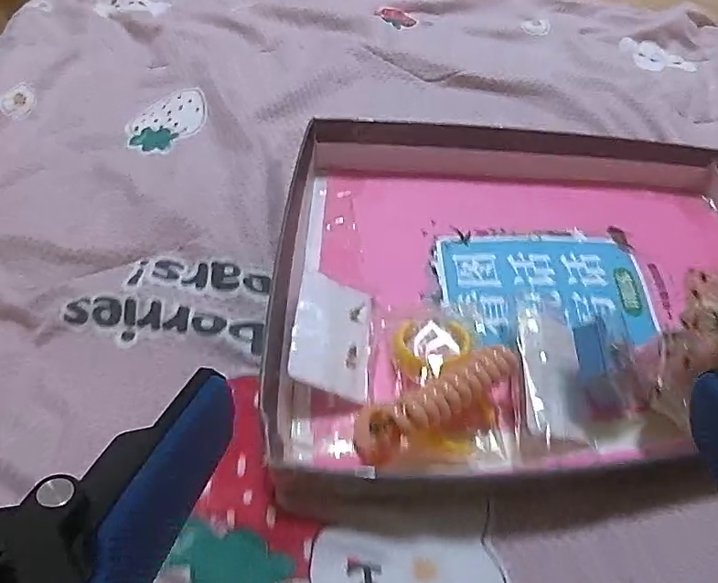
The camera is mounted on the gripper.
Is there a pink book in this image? Yes.
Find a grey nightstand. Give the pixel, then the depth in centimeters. I don't see a grey nightstand.
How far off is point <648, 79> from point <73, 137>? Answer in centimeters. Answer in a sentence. I'd say 50.5 centimetres.
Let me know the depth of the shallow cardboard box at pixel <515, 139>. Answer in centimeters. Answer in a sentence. The camera is 35.0 centimetres from the shallow cardboard box at pixel <515, 139>.
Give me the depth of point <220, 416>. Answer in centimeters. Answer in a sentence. The camera is 11.1 centimetres from point <220, 416>.
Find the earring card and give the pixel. <332, 335>
